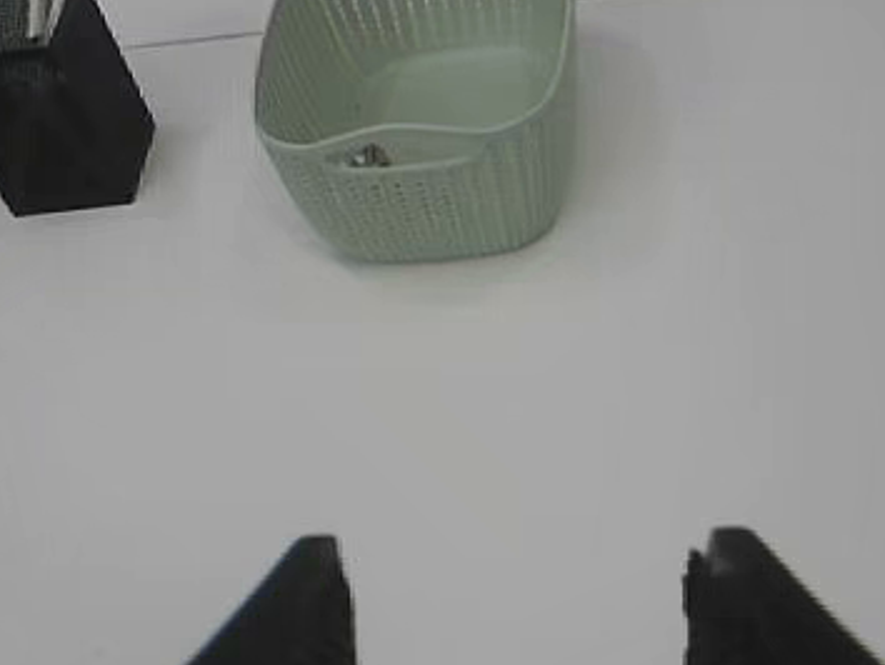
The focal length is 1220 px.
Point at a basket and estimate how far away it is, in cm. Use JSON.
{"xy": [426, 86], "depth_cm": 71.9}
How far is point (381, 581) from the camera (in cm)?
50.6
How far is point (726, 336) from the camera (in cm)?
56.4
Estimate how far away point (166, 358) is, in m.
0.609
